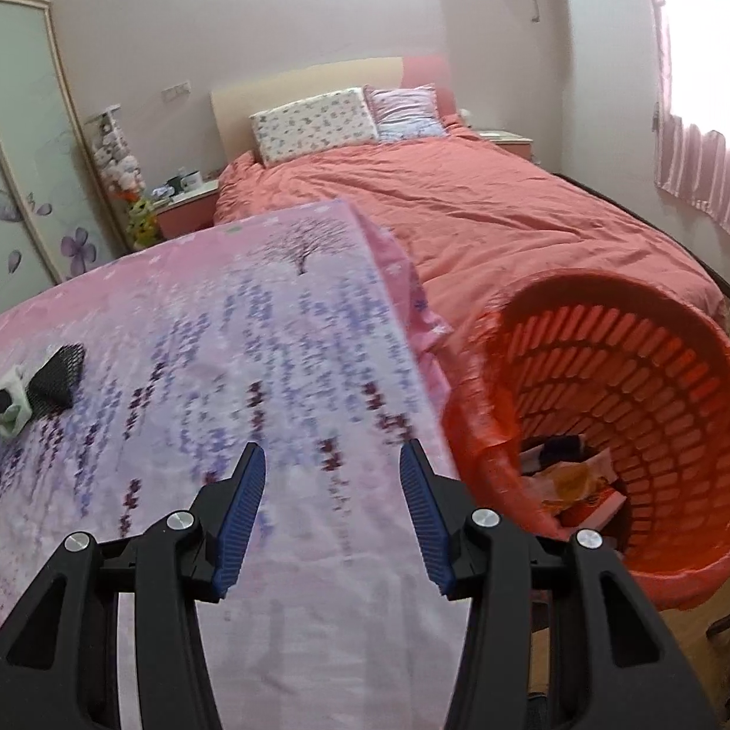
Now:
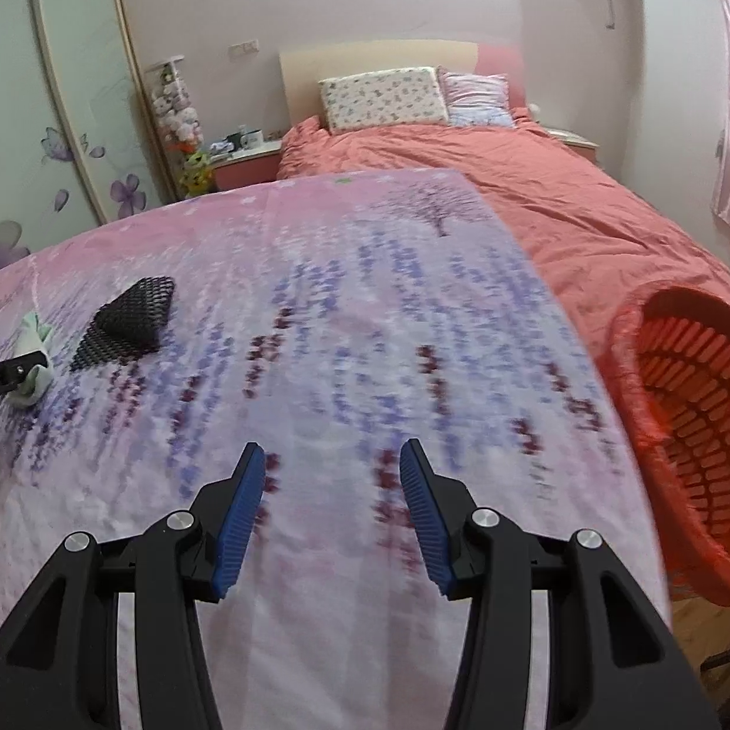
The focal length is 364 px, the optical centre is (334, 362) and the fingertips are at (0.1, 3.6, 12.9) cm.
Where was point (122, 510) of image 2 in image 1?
[46, 528]
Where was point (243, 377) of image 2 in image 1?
[124, 423]
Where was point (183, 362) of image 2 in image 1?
[87, 414]
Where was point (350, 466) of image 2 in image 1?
[186, 486]
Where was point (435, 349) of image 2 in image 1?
[263, 384]
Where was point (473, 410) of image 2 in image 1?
[284, 434]
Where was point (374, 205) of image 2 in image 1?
[251, 252]
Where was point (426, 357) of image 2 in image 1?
[254, 393]
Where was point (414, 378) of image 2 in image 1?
[241, 412]
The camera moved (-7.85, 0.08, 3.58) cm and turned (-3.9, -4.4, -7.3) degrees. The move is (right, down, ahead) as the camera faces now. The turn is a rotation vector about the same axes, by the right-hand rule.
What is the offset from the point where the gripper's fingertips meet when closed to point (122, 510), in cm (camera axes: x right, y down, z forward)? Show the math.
Match in image 1: (46, 528)
Lens distortion: too large to triangulate
Depth: about 13.8 cm
Right of the camera: about -9.9 cm
Down from the camera: about 6.9 cm
From the fingertips = (right, down, depth) - fingertips = (-9.9, 6.9, 13.8) - (0.1, 3.6, 12.9) = (-10.0, 3.3, 0.9) cm
Would the fingertips close on that exact spot? no
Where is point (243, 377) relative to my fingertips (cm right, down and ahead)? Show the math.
Match in image 1: (124, 423)
Lens distortion: too large to triangulate
Depth: about 18.7 cm
Right of the camera = (x - centre x) * depth / focal length = (243 - 334) * 18.7 / 364 = -4.7 cm
Down from the camera = (y - centre y) * depth / focal length = (377 - 362) * 18.7 / 364 = 0.8 cm
From the fingertips = (right, down, depth) - fingertips = (-4.7, 0.8, 18.7) - (0.1, 3.6, 12.9) = (-4.8, -2.8, 5.8) cm
Would the fingertips close on that exact spot? no
